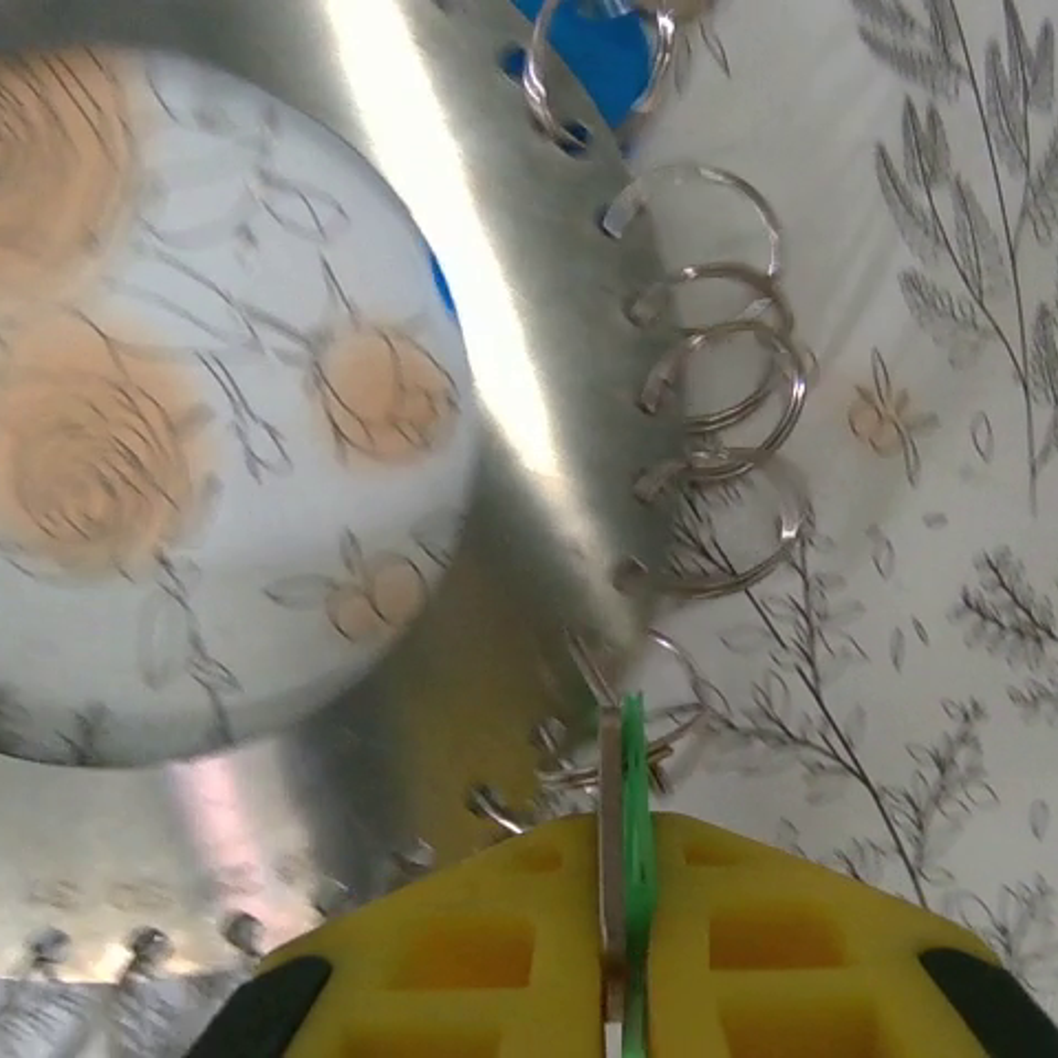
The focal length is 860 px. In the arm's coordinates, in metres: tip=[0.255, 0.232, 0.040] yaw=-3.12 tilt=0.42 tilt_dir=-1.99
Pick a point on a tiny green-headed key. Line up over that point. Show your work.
Tiny green-headed key: at (627, 772)
Spot straight below the gripper: (581, 769)
Offset right in the picture ≈ -0.003 m
Offset up in the picture ≈ 0.015 m
Picture right, in the arm's axes = (cos(yaw), sin(yaw)) = (cos(-3.12), sin(-3.12)) = (-1.000, -0.022)
Picture up, in the arm's axes = (-sin(yaw), cos(yaw)) = (0.022, -1.000)
Move = offset right * picture right + offset up * picture up = -0.003 * (-1.000, -0.022) + 0.015 * (0.022, -1.000) = (0.003, -0.015) m
New position = tip + move = (0.255, 0.232) + (0.003, -0.015) = (0.258, 0.217) m
Length of the move = sqrt(0.003^2 + (-0.015)^2) = 0.015 m
Lined up to begin with (within 0.02 m)? 0.015 < 0.02, so yes
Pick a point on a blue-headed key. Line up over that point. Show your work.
Blue-headed key: at (587, 45)
Spot straight below the gripper: (581, 769)
Offset right in the picture ≈ 0.002 m
Offset up in the picture ≈ 0.099 m
Picture right, in the arm's axes = (cos(yaw), sin(yaw)) = (cos(-3.12), sin(-3.12)) = (-1.000, -0.022)
Picture up, in the arm's axes = (-sin(yaw), cos(yaw)) = (0.022, -1.000)
Move = offset right * picture right + offset up * picture up = 0.002 * (-1.000, -0.022) + 0.099 * (0.022, -1.000) = (0.000, -0.099) m
New position = tip + move = (0.255, 0.232) + (0.000, -0.099) = (0.255, 0.133) m
Length of the move = sqrt(0.000^2 + (-0.099)^2) = 0.099 m
Lined up to begin with (within 0.02 m)? 0.099 >= 0.02, so no
